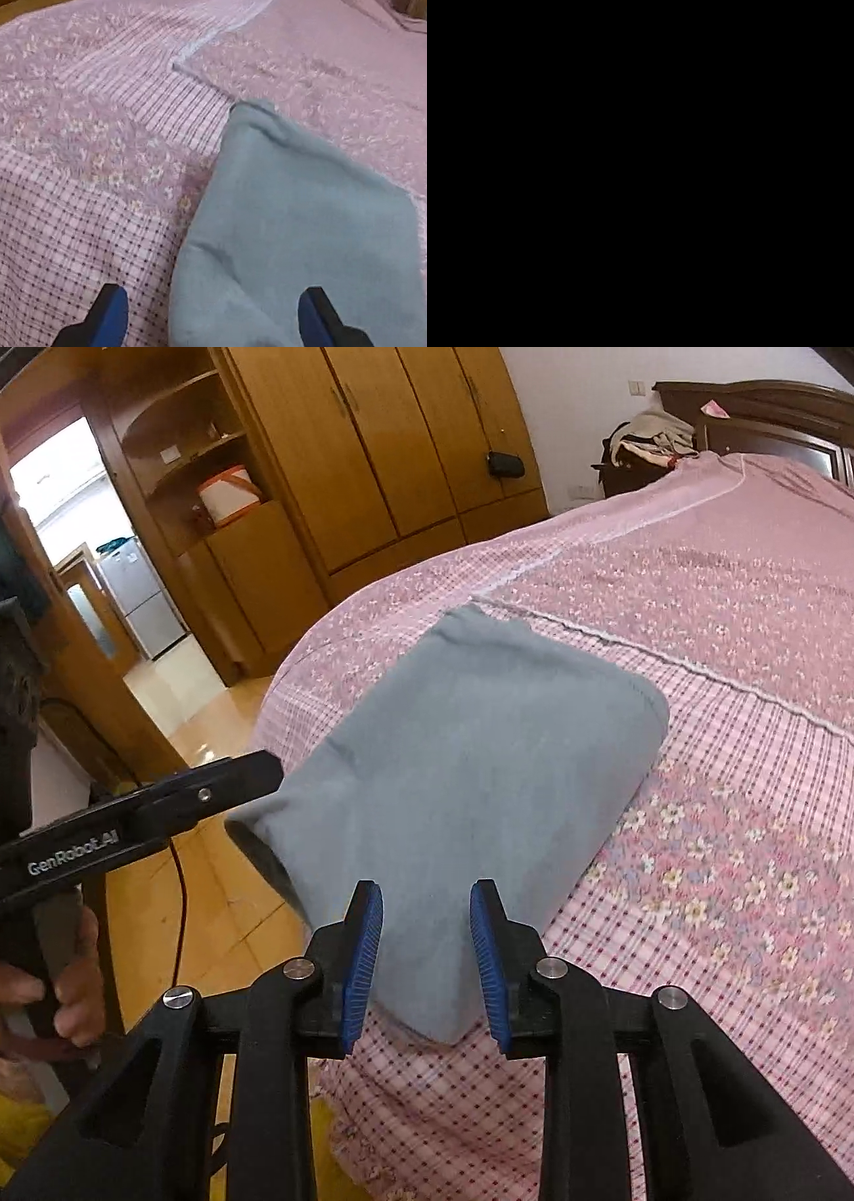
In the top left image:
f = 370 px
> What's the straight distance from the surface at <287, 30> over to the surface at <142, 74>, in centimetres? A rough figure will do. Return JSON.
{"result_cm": 41}
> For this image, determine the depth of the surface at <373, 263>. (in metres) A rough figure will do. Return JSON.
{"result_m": 0.19}
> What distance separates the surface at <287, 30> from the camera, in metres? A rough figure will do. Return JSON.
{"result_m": 0.63}
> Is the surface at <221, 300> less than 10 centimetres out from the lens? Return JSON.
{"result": false}
